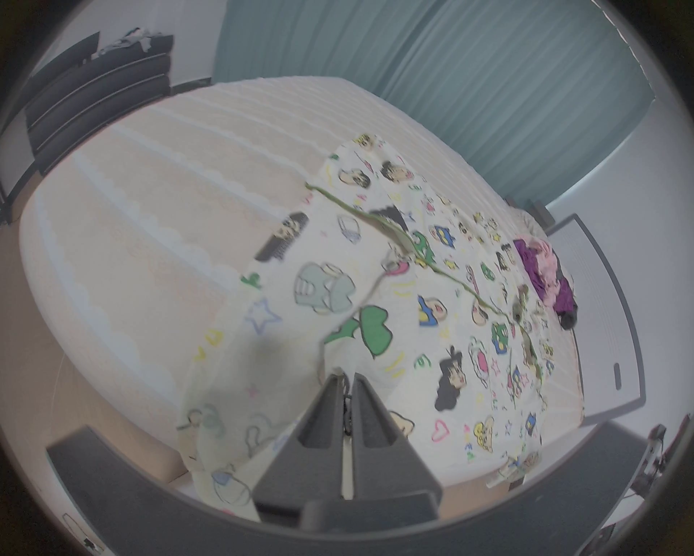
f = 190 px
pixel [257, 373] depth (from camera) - 9 cm
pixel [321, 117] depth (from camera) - 31 cm
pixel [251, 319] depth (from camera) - 11 cm
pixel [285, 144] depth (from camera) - 21 cm
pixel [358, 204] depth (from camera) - 20 cm
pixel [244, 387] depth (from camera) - 9 cm
